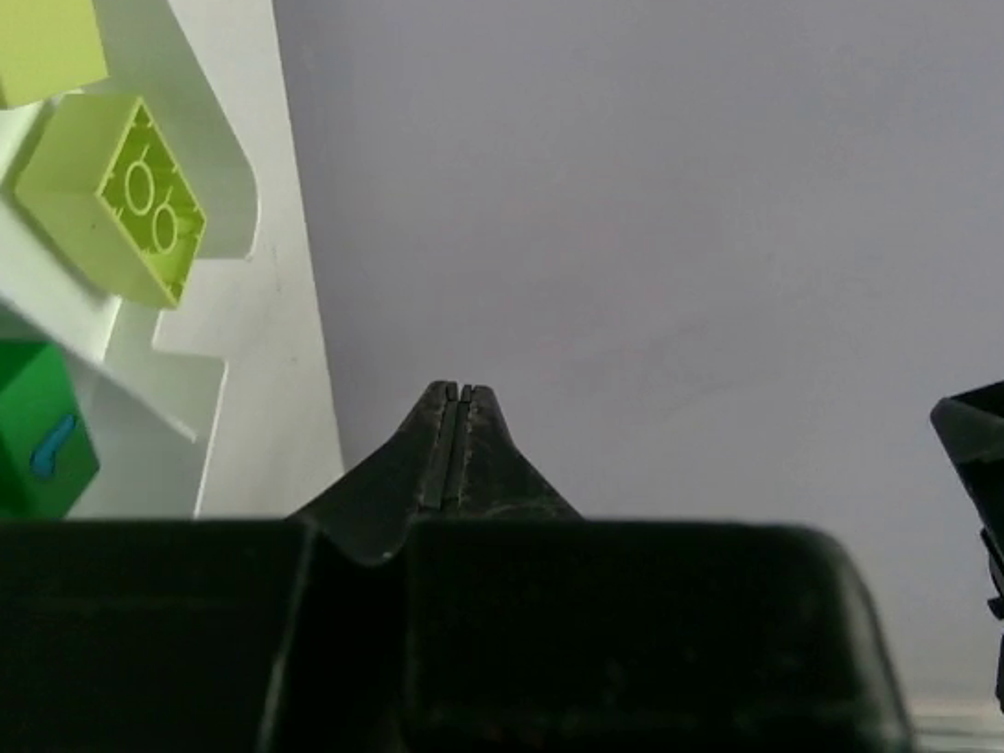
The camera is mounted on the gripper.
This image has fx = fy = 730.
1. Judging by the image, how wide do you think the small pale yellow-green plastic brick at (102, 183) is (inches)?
2.0 inches
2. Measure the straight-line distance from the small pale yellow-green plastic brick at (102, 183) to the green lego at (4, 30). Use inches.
Estimated: 1.8 inches.
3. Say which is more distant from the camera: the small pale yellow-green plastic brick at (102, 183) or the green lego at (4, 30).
That's the small pale yellow-green plastic brick.
